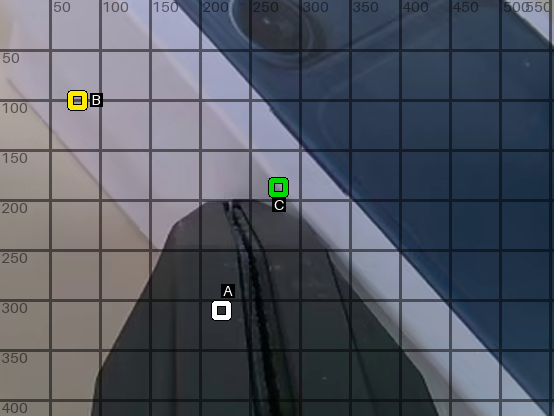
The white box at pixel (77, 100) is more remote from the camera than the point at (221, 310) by 5.9cm.
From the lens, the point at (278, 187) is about 10.1cm away.
